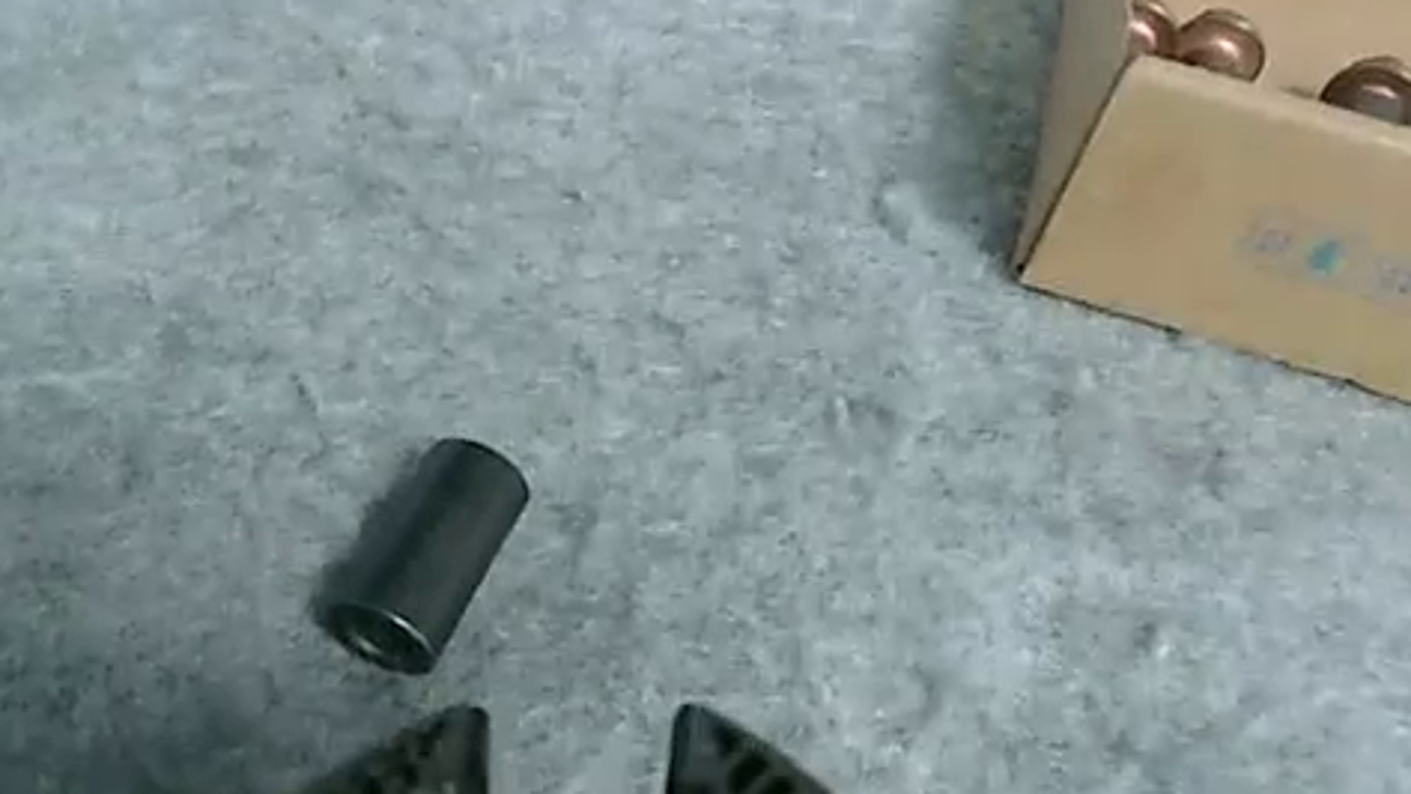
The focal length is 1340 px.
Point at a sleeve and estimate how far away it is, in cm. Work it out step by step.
Position in the image: (428, 550)
Endpoints: (360, 654), (486, 445)
Apparent size = sqrt((486 - 360)**2 + (654 - 445)**2) = 244 px
Physical size ~ 3.8 cm
Depth = focal length * physical size / apparent size = 1340 * 3.8 / 244 = 20.9 cm
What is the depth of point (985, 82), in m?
0.301
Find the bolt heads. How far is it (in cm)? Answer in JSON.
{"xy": [1218, 43], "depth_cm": 28.9}
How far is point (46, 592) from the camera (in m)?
0.201
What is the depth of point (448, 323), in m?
0.242
